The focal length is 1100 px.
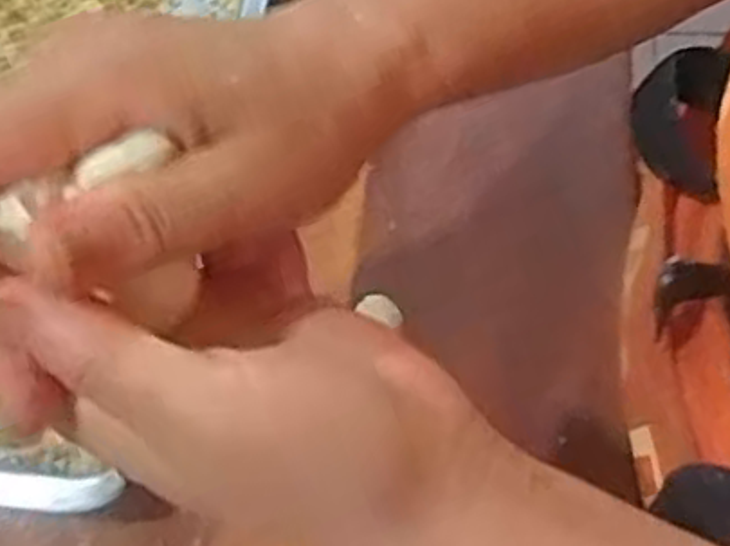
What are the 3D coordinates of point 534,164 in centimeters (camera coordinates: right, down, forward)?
(7.8, -5.0, 49.5)

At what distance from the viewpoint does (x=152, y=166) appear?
0.25m

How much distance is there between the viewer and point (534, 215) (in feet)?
1.59

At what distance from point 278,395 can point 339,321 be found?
0.179ft

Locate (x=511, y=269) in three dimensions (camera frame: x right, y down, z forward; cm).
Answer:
(6.3, -0.2, 47.4)

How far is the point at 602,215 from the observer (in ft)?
1.60

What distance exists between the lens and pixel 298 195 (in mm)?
279

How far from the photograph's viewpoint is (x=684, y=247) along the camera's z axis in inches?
15.91

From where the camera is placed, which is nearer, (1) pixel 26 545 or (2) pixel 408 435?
(2) pixel 408 435

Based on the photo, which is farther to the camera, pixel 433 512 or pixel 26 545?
pixel 26 545

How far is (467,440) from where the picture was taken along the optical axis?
274mm

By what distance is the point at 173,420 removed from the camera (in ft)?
0.80

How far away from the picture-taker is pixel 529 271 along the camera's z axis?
474mm

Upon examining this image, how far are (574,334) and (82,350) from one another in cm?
26.1

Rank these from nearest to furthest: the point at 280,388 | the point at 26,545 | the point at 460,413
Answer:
the point at 280,388, the point at 460,413, the point at 26,545

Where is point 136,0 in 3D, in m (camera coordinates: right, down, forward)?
(-0.117, -0.139, 0.555)

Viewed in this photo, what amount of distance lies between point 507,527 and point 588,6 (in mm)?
165

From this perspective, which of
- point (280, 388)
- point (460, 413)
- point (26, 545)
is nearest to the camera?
point (280, 388)

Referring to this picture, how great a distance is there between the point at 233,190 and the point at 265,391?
50mm

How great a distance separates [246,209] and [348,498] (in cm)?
7.2

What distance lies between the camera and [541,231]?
484 millimetres

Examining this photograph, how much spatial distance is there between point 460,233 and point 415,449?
22.6cm
